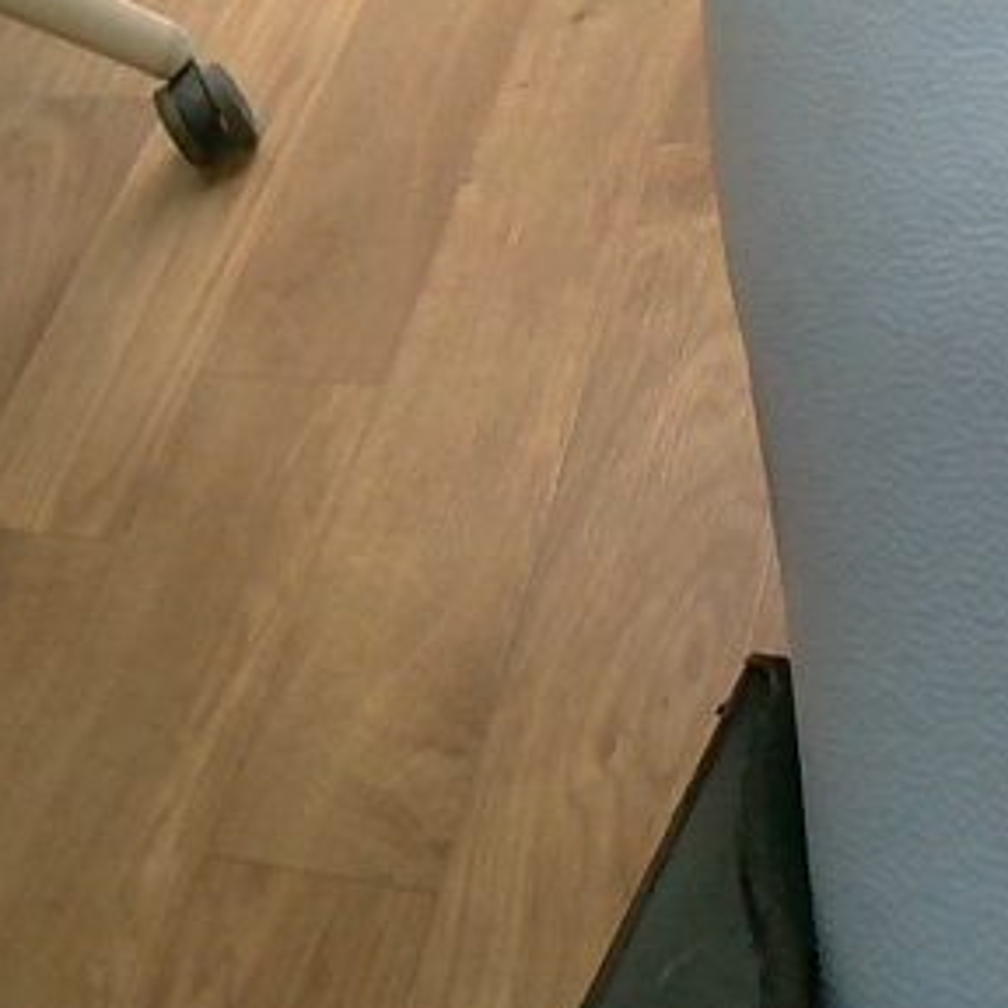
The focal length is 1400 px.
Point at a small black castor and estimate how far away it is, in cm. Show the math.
Location: (201, 106)
Endpoints: (183, 66), (226, 154)
Apparent size = √((226 − 183)² + (154 − 66)²) = 98 px
True size ≈ 5.4 cm
Distance from the camera = focal length × true size ÷ apparent size = 1400 × 5.4 ÷ 98 = 77.1 cm
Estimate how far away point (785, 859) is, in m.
0.07
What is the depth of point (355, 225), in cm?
77.1
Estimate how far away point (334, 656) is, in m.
0.62
